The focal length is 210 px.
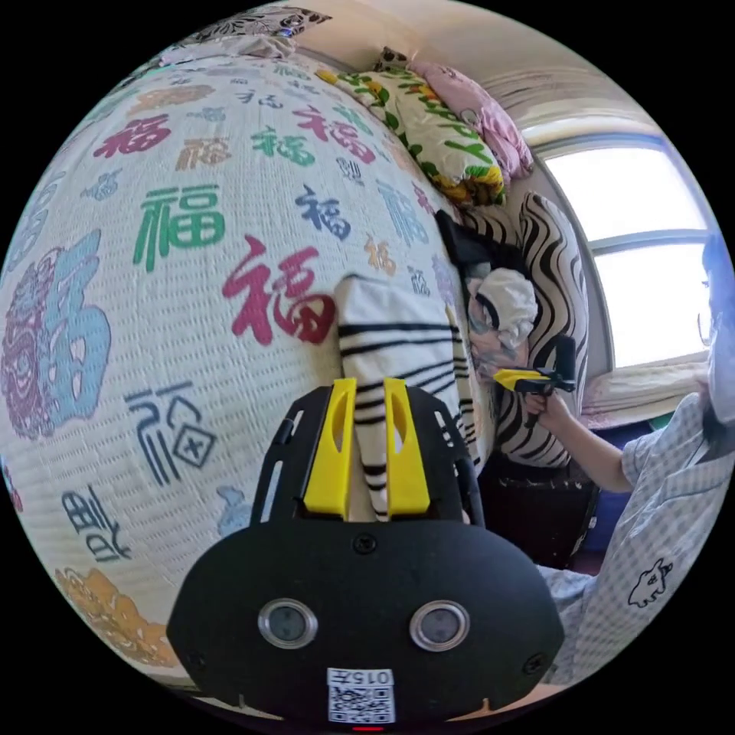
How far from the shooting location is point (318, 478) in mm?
68

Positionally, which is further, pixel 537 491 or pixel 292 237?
pixel 537 491

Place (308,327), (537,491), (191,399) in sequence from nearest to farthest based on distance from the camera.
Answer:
(191,399), (308,327), (537,491)

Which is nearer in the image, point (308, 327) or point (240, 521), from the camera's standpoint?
point (240, 521)

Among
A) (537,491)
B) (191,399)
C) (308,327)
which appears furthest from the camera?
(537,491)

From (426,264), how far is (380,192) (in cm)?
16.9

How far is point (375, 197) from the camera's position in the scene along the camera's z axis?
0.995 ft

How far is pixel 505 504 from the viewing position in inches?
22.12

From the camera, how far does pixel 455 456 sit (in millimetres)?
75

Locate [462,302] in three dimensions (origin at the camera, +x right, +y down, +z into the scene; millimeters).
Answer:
(235, -183, 495)

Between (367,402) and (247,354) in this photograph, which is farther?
(367,402)

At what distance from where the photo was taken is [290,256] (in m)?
0.19

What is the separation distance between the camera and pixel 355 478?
0.721 ft

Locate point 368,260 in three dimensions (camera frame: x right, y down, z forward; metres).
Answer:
(-0.001, -0.156, 0.268)

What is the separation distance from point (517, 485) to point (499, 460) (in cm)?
10.6

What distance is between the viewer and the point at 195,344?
0.423ft

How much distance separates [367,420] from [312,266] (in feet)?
0.55

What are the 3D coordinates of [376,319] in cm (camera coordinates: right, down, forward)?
(0.7, -5.6, 21.1)

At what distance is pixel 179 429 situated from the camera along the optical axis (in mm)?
116

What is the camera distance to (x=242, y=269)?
0.16 metres

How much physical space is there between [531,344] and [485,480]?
465 mm

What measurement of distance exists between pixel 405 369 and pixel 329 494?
18.7 centimetres

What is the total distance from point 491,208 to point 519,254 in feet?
1.15
